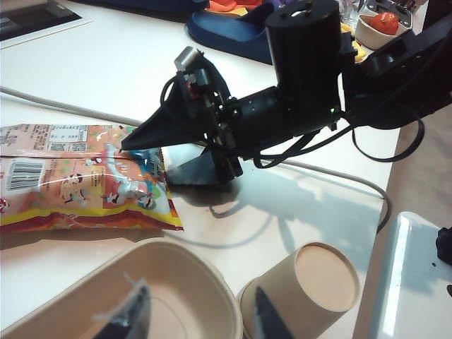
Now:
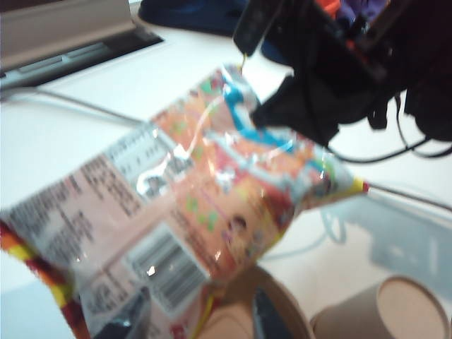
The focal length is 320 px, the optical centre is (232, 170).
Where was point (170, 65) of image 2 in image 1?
[88, 44]
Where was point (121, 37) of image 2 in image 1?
[31, 13]
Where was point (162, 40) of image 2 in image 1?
[79, 17]
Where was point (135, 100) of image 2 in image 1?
[48, 81]
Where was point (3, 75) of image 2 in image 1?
out of view
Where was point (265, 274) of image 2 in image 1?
[191, 253]
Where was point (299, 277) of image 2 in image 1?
[229, 254]
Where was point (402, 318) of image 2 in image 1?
[318, 281]
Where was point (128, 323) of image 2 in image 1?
on the gripper
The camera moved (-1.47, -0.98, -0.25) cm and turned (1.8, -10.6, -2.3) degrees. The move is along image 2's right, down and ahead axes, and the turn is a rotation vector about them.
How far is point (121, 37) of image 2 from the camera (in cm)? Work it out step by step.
In image 1: (31, 13)
Lens distortion: small
With the camera's turn undone = (31, 13) rotated by (-1.8, 10.6, 2.3) degrees = (113, 32)
Parallax in x = 113 - 121 = -8 px, too small to triangulate
Estimated depth ~ 56.4 cm
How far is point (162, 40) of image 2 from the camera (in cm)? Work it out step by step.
In image 1: (79, 17)
Lens distortion: small
With the camera's turn undone = (79, 17) rotated by (-1.8, 10.6, 2.3) degrees = (153, 34)
Parallax in x = 153 - 162 = -9 px, too small to triangulate
Estimated depth ~ 58.4 cm
